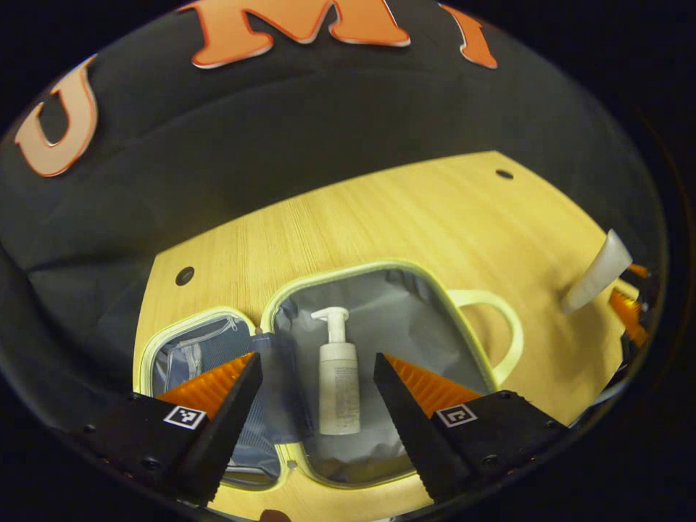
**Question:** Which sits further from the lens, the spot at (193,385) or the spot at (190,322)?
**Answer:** the spot at (190,322)

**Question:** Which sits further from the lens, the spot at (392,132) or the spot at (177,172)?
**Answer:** the spot at (392,132)

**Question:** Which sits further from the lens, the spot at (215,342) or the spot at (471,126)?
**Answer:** the spot at (471,126)

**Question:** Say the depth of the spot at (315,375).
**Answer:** about 27.0 cm

